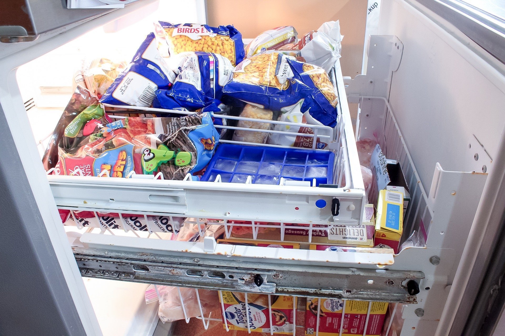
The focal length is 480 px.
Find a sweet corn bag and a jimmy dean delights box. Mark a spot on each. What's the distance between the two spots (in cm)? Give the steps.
Sweet corn bag: pixel (284, 85), depth: about 94.1 cm
Jimmy dean delights box: pixel (317, 233), depth: about 85.9 cm
Difference across the image: about 28.4 cm
Depth difference = 94.1 - 85.9 = 8.2 cm
Straight-line distance = sqrt(difference across the image^2 + depth difference^2) = sqrt(28.4^2 + 8.2^2) = 29.6 cm
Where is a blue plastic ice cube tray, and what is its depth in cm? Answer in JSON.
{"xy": [269, 164], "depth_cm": 88.2}
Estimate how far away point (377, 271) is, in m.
0.740
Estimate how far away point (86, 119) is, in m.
0.893
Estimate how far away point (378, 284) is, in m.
0.749
